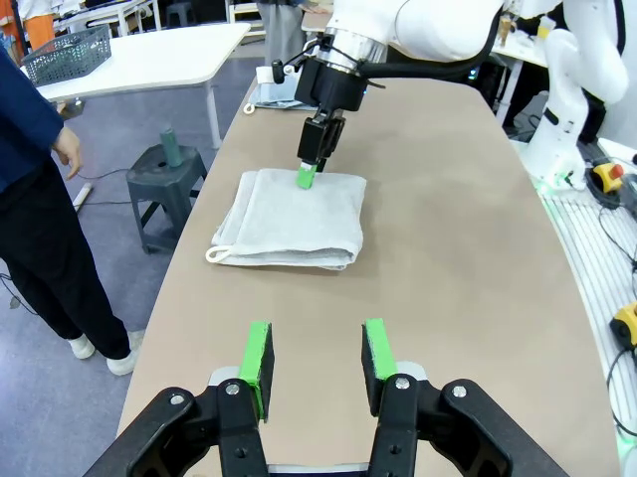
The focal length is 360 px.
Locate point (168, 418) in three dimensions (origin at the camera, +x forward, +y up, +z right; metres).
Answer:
(0.086, -0.048, -0.041)

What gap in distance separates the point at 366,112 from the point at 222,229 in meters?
0.43

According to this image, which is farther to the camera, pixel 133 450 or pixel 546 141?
pixel 546 141

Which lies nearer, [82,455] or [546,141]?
[546,141]

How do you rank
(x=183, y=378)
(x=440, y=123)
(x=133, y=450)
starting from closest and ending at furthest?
1. (x=133, y=450)
2. (x=183, y=378)
3. (x=440, y=123)

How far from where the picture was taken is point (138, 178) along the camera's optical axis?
1.29 meters

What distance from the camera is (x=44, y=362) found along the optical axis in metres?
1.18

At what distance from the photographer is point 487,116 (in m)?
0.77

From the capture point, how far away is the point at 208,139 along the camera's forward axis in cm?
220.8

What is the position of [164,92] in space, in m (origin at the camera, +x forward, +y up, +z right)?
(2.681, 1.288, -1.283)

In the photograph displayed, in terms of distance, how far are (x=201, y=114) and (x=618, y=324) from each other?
262.8 cm

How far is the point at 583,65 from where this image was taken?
1.841 ft

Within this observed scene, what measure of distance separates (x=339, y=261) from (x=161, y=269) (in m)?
1.31

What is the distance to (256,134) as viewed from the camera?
669 millimetres

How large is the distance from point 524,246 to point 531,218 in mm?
82

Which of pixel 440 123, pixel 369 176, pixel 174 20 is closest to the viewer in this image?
pixel 369 176

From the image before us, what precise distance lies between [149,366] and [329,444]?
0.710ft

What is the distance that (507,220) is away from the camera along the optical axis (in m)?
0.54

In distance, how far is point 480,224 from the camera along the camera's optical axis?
530mm

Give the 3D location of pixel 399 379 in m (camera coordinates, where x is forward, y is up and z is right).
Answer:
(0.106, -0.042, 0.026)

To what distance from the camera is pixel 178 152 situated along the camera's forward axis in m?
1.33

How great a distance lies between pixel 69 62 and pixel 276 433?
131.8cm

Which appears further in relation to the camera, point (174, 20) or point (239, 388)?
point (174, 20)
